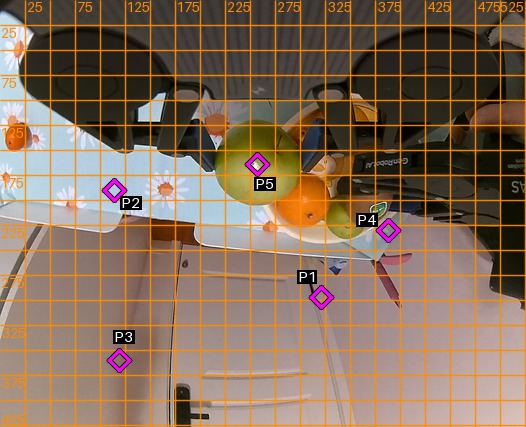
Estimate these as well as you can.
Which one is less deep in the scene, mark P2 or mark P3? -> mark P2
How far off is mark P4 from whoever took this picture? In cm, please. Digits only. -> 32.0
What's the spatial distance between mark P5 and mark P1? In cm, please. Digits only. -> 137.2
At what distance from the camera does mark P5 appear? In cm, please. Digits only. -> 12.0
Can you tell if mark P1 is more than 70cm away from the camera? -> Yes
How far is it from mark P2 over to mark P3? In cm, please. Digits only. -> 81.1
